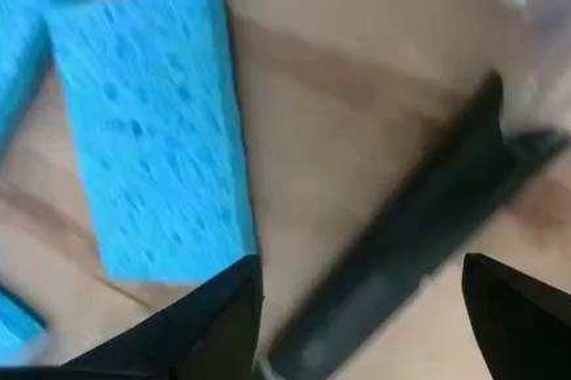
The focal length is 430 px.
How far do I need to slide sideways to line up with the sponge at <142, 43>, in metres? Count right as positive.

-0.074

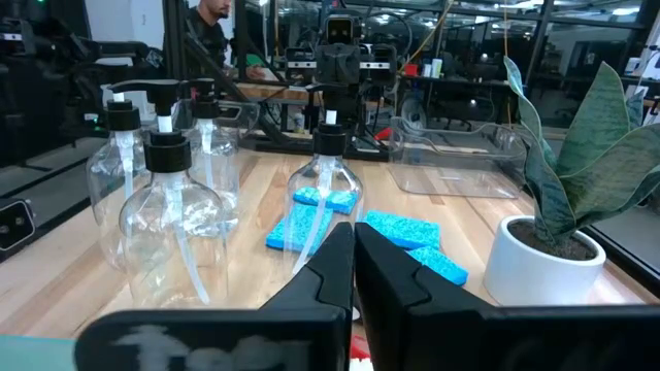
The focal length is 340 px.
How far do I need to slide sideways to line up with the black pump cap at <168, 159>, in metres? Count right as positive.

-0.117

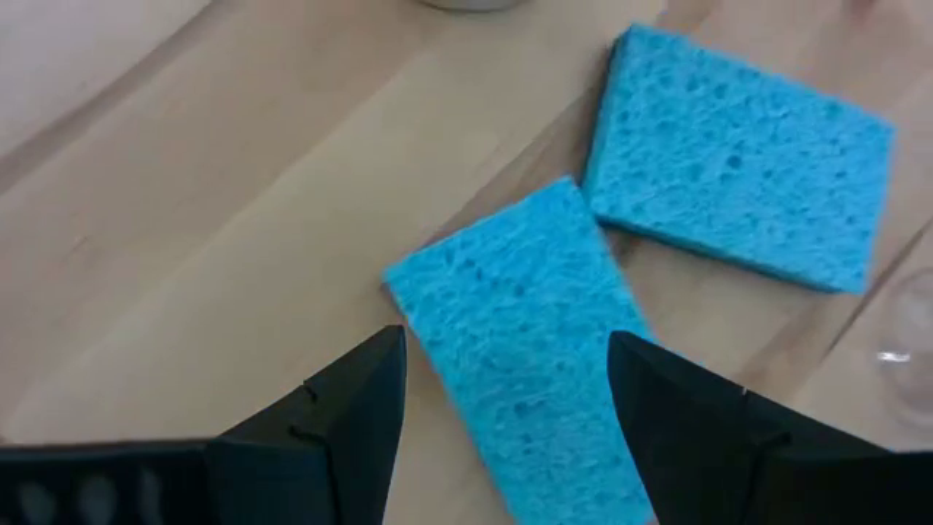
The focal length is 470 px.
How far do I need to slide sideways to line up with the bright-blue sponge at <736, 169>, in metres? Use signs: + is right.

+0.084

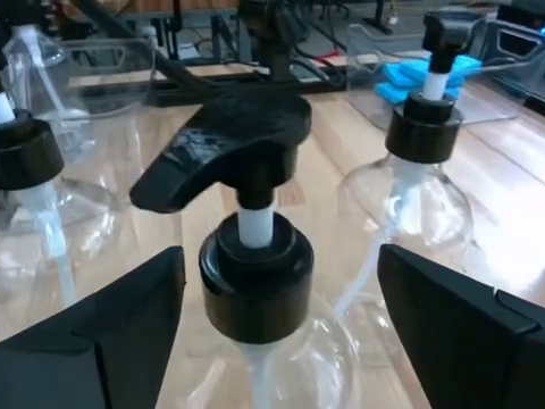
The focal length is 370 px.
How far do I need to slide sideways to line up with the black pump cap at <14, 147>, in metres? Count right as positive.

-0.107

